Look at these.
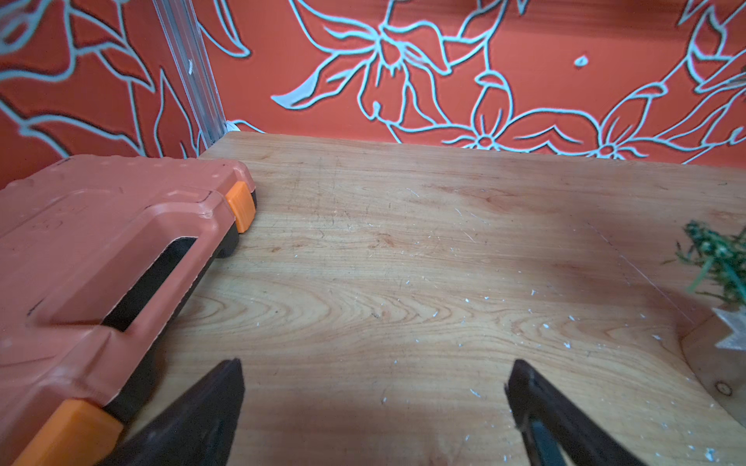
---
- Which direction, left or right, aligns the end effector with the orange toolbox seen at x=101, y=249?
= left
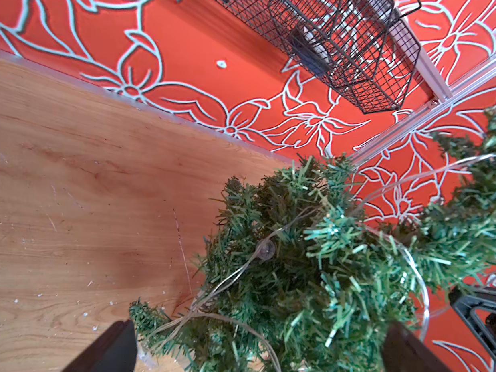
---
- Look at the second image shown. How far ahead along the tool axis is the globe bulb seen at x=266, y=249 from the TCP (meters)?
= 0.097
